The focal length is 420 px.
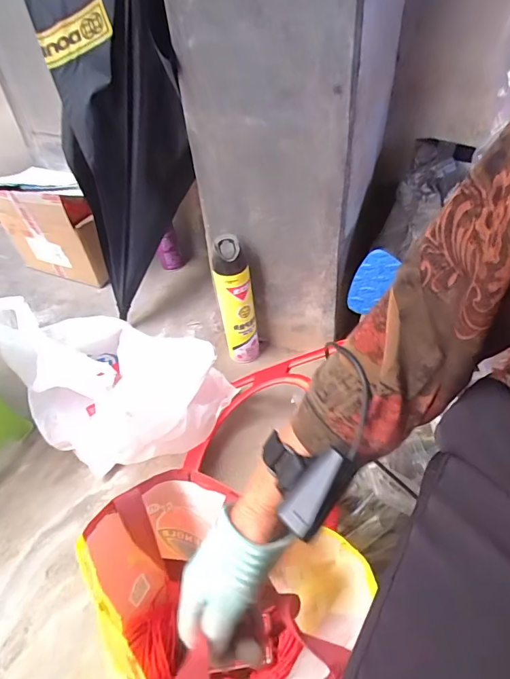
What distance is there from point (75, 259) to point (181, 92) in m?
0.603

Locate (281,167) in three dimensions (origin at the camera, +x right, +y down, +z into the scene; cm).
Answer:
(4.0, -26.3, 64.8)

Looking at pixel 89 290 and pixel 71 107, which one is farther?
pixel 89 290

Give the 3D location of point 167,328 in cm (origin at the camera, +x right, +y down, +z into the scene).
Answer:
(-21.1, -2.5, 102.7)

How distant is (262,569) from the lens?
341 millimetres

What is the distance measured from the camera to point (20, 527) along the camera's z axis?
2.337ft

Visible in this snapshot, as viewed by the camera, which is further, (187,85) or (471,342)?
(187,85)

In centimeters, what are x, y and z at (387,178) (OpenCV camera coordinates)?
(24.0, -29.3, 77.1)

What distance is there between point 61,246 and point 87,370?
0.637 m

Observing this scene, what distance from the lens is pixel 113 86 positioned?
0.677 m

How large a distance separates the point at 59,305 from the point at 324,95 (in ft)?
2.903

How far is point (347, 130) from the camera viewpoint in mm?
560

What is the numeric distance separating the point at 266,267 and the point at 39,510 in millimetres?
586

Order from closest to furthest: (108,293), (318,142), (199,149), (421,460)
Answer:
(421,460), (318,142), (199,149), (108,293)

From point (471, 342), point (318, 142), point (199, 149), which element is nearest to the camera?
point (471, 342)

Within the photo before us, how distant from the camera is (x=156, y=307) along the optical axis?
3.534 ft

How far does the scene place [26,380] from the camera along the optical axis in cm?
73.4

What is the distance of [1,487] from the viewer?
0.776 m

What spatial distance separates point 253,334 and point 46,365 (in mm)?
394

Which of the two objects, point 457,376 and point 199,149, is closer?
point 457,376

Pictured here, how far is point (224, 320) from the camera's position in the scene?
827 mm

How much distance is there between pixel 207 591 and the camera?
1.171ft

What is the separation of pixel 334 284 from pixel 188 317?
425 millimetres
